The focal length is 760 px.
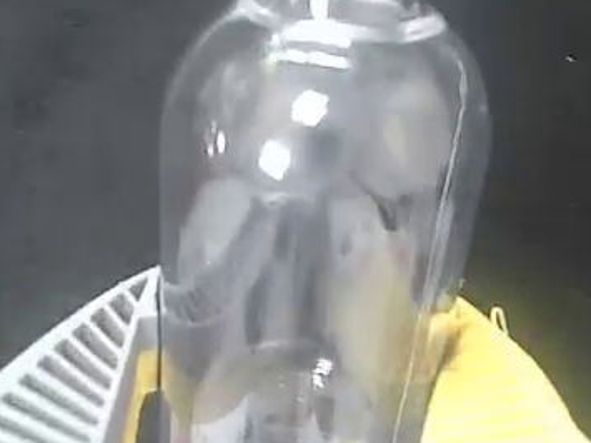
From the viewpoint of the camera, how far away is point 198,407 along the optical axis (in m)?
0.106

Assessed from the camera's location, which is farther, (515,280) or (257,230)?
(515,280)

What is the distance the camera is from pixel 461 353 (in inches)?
4.45

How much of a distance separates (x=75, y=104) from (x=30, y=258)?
1.65 inches

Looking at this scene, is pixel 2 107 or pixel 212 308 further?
pixel 2 107

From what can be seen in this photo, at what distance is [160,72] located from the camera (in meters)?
0.176

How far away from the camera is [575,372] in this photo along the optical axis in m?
0.184

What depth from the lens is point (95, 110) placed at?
180 mm

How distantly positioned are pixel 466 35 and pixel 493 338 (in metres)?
0.079

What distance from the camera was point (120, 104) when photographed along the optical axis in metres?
0.179

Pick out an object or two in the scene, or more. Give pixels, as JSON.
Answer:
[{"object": "clear bottle", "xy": [318, 263]}]

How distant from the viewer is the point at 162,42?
17.4 cm

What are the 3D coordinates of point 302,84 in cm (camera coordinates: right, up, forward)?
(0.1, 1.7, 9.2)

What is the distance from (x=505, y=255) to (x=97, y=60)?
0.106 metres

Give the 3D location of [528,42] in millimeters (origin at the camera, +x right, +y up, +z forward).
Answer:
(51, 39, 167)

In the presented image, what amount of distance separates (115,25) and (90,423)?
109mm

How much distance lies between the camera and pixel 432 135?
0.314 ft
